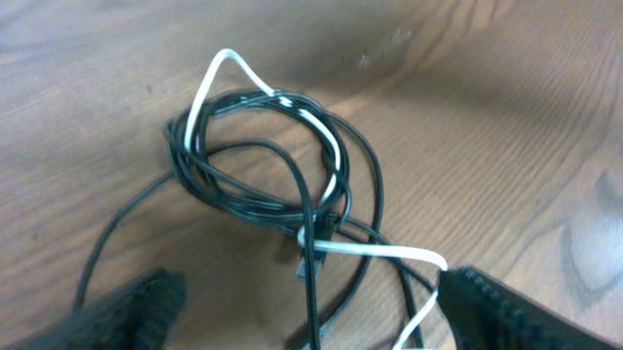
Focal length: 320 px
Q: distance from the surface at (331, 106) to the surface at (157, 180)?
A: ~152 mm.
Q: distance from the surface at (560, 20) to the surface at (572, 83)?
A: ~113 mm.
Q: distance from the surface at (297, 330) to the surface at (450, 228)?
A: ~131 mm.
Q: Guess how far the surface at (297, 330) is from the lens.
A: ~191 mm.
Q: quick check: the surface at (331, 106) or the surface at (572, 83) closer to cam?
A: The surface at (331, 106).
